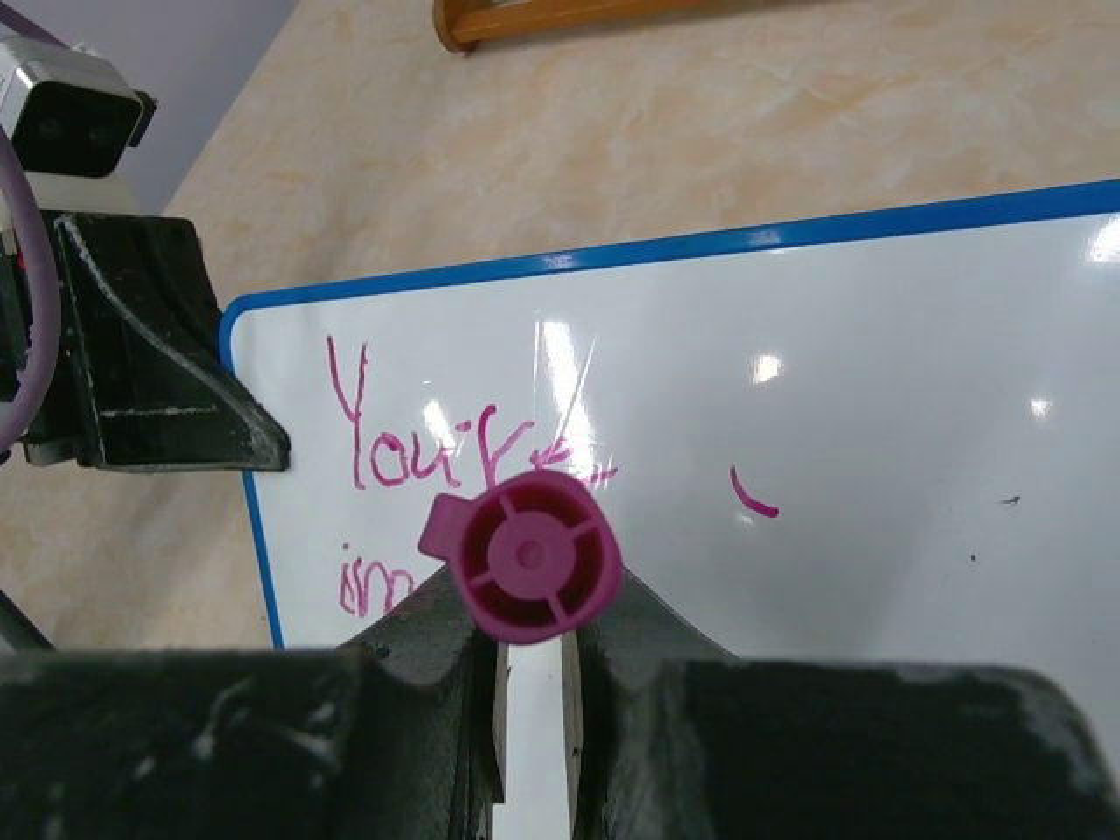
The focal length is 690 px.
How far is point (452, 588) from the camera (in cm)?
10.0
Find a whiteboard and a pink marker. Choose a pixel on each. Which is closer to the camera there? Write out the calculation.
Whiteboard: at (837, 427), depth: about 15.8 cm
Pink marker: at (531, 552), depth: about 7.1 cm
Compare the depths: 7.1 < 15.8
Answer: pink marker
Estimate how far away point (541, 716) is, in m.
0.224
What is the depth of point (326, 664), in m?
0.034
